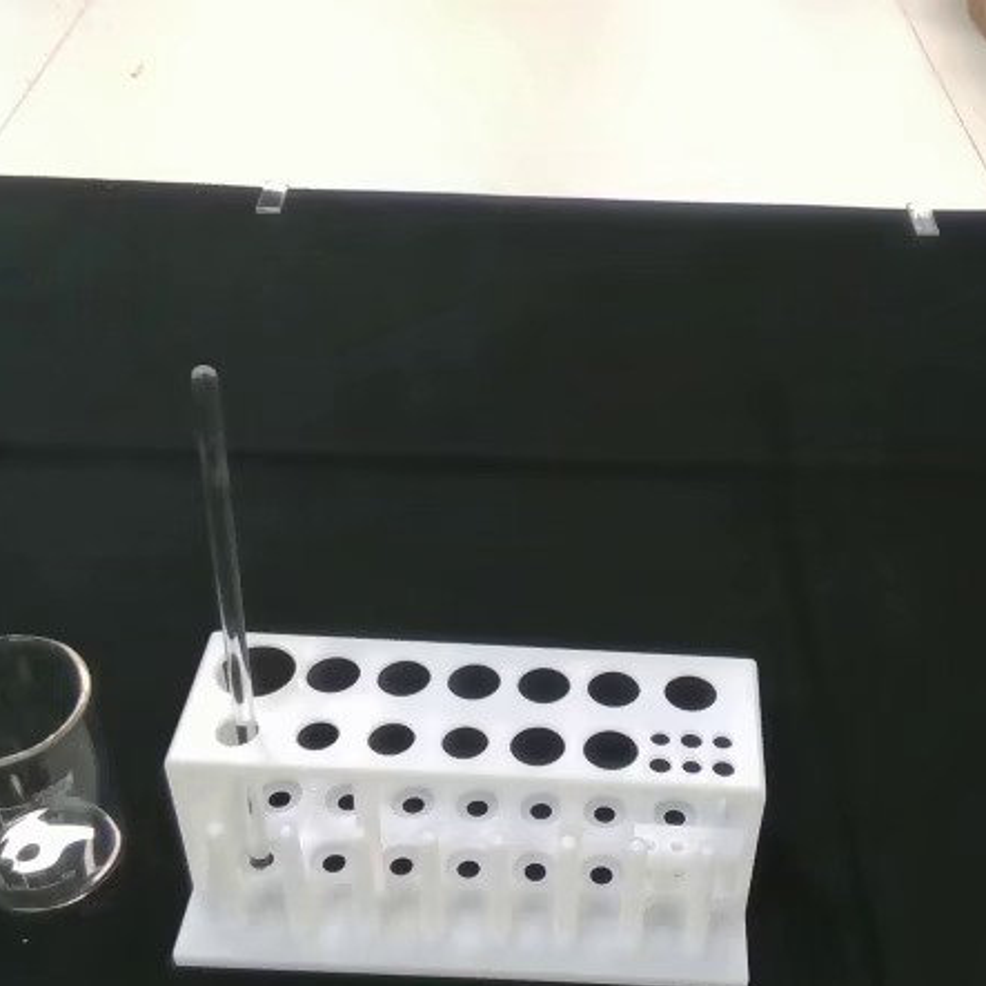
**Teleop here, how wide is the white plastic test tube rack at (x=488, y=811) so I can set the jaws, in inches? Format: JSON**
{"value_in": 5.2}

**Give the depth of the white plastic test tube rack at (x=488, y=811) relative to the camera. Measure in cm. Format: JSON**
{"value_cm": 53.3}

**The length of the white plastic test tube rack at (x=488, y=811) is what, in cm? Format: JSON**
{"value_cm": 22.6}

